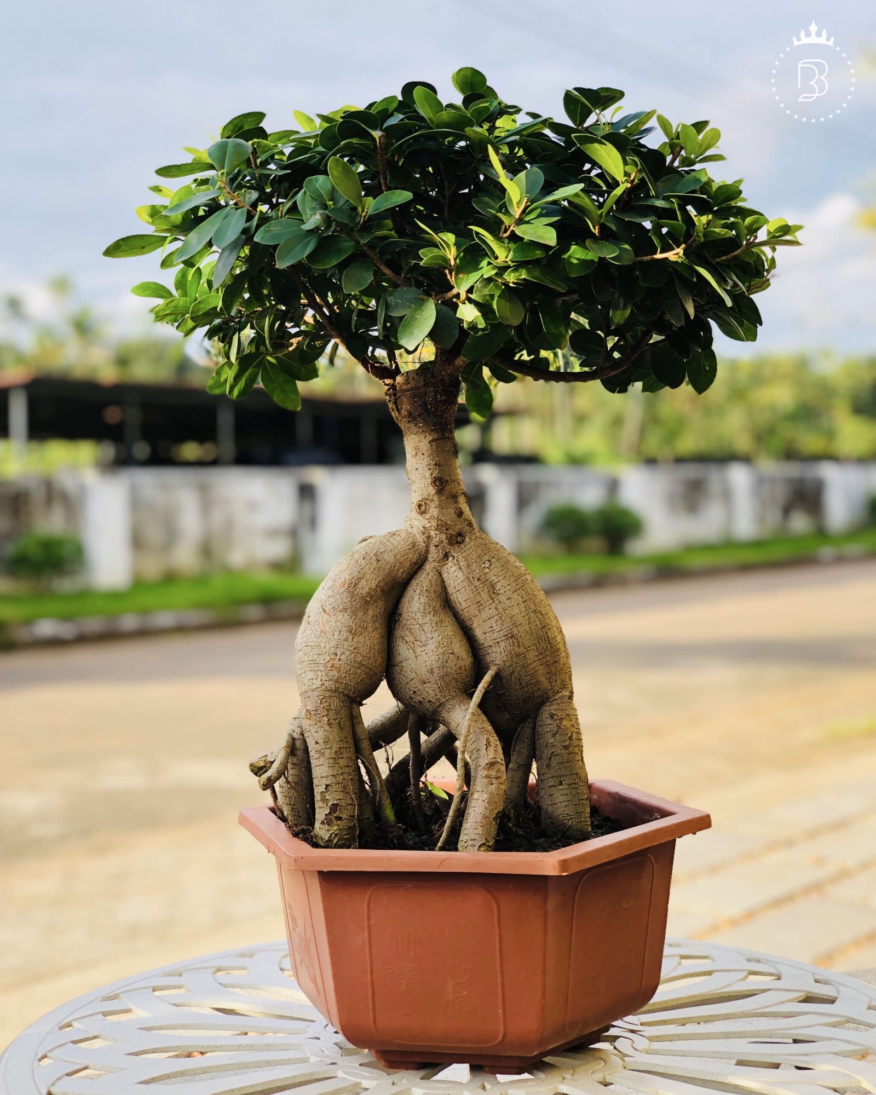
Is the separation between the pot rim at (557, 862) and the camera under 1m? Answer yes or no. Yes.
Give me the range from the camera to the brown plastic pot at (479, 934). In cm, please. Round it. 85cm.
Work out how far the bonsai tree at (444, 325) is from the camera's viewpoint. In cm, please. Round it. 88cm.
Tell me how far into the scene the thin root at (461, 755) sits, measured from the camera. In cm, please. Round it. 91cm.
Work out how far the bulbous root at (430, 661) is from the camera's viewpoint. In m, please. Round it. 0.94m.
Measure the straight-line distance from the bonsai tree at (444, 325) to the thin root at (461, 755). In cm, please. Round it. 22cm.
